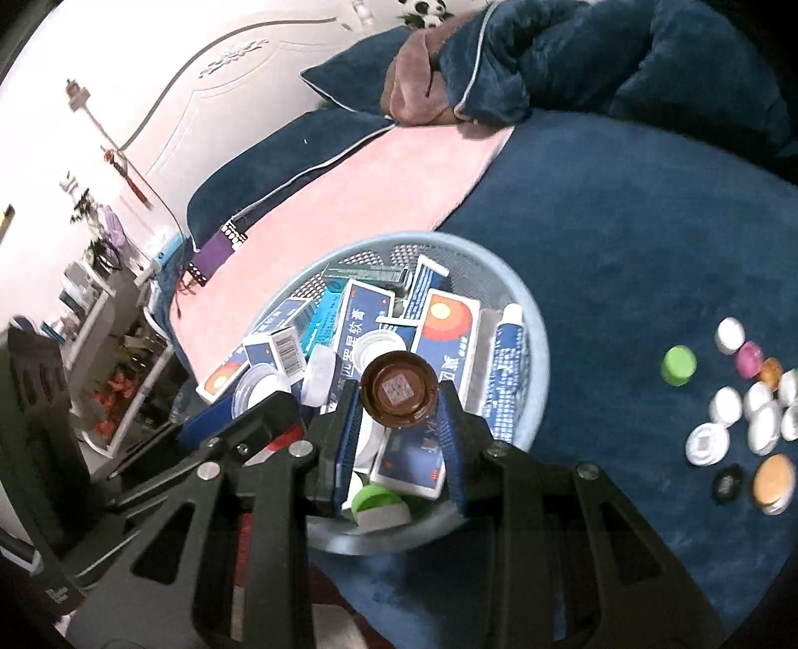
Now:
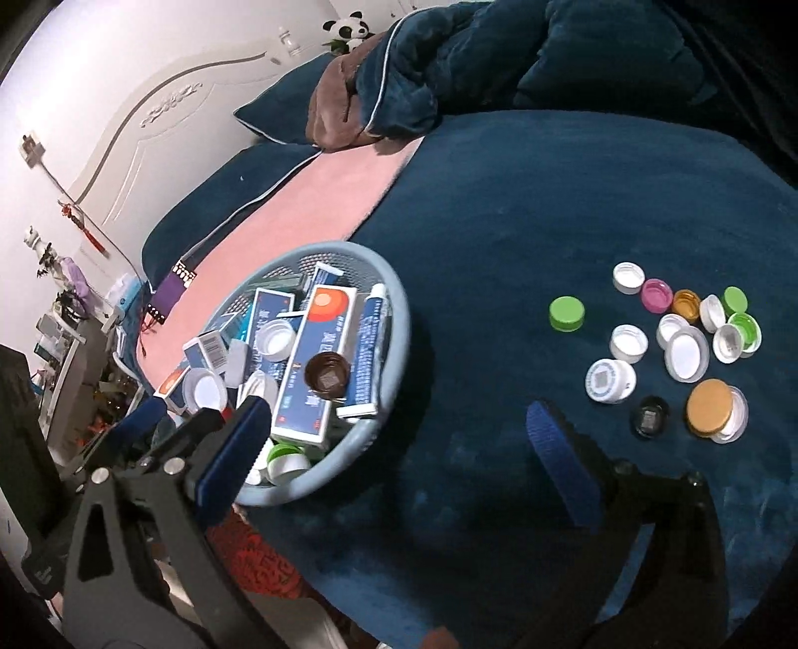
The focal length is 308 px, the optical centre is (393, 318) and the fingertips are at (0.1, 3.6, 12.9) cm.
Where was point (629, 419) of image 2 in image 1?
[712, 483]
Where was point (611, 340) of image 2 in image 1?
[713, 402]
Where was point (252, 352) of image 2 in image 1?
[342, 364]
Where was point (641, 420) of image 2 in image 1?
[719, 485]
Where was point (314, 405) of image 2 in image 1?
[432, 451]
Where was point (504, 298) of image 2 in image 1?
[613, 335]
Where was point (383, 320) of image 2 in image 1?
[523, 355]
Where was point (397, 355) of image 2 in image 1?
[537, 400]
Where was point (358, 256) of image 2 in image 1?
[477, 259]
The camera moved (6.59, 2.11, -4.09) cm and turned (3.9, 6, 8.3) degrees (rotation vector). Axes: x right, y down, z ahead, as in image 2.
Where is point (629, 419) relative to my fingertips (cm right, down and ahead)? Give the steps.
Same point in image 1: (712, 483)
Lens distortion: too large to triangulate
Depth by eye ≈ 15.6 cm
Right of the camera ≈ 16.2 cm
Down from the camera ≈ 6.9 cm
From the fingertips = (right, down, depth) − fingertips = (16.2, 6.9, 15.6) − (0.1, 3.6, 12.9) = (16.1, 3.3, 2.7) cm
Between the fingers? no
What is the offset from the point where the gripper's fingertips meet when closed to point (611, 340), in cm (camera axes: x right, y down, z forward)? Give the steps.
Same point in image 1: (713, 402)
Lens distortion: too large to triangulate
Depth by eye ≈ 18.7 cm
Right of the camera ≈ 16.3 cm
Down from the camera ≈ 1.7 cm
From the fingertips = (right, down, depth) − fingertips = (16.3, 1.7, 18.7) − (0.1, 3.6, 12.9) = (16.2, -1.9, 5.8) cm
Between the fingers? no
